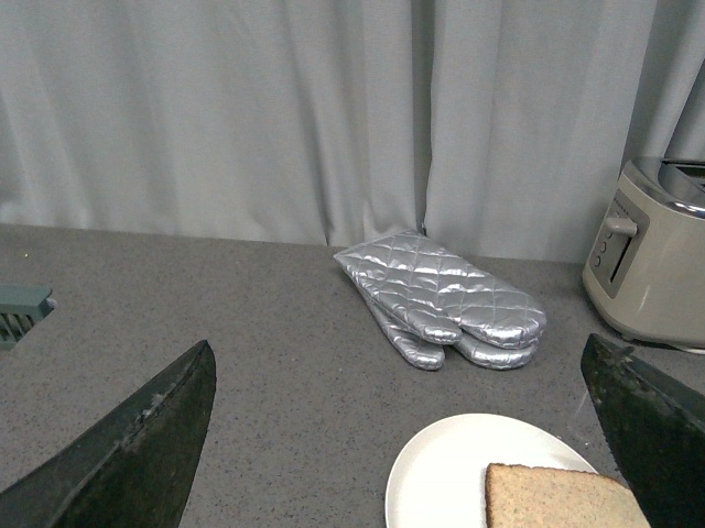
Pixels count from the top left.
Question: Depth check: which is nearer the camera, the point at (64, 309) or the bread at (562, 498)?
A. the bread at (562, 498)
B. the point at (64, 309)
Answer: A

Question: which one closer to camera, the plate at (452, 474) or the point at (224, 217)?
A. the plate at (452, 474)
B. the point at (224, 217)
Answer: A

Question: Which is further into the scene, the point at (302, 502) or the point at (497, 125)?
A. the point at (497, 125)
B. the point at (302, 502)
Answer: A

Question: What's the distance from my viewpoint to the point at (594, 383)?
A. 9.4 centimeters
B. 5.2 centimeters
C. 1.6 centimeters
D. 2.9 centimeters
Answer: A

